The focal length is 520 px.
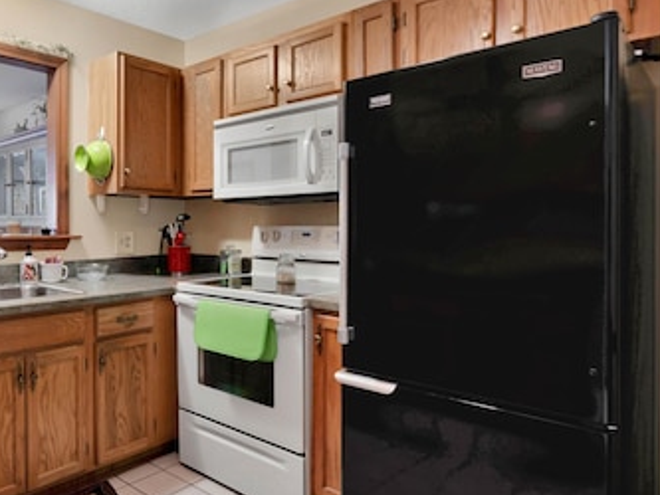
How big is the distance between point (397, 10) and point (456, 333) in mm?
1430

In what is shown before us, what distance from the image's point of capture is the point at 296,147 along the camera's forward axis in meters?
2.36

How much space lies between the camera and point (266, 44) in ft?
8.66

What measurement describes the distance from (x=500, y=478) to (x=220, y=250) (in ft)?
6.75

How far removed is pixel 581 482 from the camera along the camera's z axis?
4.92 feet

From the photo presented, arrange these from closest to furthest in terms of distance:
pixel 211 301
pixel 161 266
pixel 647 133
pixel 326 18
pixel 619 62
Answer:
pixel 619 62, pixel 647 133, pixel 211 301, pixel 326 18, pixel 161 266

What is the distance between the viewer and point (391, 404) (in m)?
1.77

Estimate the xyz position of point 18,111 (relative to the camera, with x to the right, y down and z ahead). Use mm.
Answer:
(-3064, -1342, 4482)

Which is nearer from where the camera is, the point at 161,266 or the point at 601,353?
the point at 601,353

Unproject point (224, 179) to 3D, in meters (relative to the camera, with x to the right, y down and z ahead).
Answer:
(-0.56, -0.36, 2.62)

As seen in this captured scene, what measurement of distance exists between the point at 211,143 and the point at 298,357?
1.41 metres

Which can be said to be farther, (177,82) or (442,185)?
(177,82)

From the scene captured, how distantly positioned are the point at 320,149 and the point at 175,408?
4.91ft

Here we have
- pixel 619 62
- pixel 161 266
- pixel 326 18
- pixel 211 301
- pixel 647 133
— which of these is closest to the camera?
pixel 619 62

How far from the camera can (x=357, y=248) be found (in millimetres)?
1818

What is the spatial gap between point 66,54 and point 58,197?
0.81m

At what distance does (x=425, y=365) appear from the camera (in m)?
1.71

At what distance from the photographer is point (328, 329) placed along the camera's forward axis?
6.79 feet

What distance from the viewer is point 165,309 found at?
251cm

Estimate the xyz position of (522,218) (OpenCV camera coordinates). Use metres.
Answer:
(0.48, -0.08, 1.54)

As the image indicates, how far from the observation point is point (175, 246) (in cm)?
314

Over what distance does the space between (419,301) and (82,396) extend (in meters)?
1.51

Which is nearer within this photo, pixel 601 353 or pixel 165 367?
pixel 601 353
